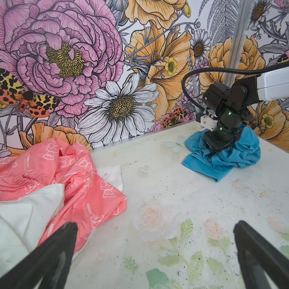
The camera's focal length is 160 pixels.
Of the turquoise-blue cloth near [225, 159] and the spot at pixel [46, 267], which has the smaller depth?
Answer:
spot at pixel [46, 267]
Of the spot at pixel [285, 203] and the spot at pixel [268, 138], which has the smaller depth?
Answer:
spot at pixel [285, 203]
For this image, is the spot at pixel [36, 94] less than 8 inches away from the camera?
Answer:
No
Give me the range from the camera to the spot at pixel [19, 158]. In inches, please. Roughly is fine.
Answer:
20
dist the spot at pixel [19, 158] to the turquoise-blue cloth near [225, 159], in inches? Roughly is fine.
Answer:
24
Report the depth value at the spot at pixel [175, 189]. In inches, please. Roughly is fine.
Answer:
19
